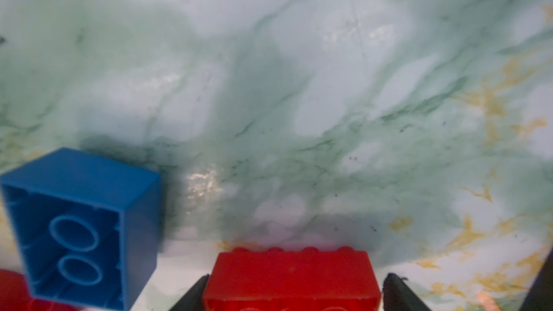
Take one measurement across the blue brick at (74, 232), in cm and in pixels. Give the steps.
Actual size ≈ 5.1 cm
Edges: (65, 302), (85, 153)
Size in pixels = √((85 - 65)² + (302 - 153)²) = 150 px
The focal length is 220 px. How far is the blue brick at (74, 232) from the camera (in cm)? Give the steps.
Distance from the camera = focal length · actual size / size in pixels = 220 · 5.1 / 150 = 7.5 cm
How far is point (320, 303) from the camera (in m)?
0.083
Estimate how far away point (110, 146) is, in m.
0.077
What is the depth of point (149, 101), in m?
0.071
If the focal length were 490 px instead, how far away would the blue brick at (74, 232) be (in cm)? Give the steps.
Distance from the camera = focal length · actual size / size in pixels = 490 · 5.1 / 150 = 16.7 cm
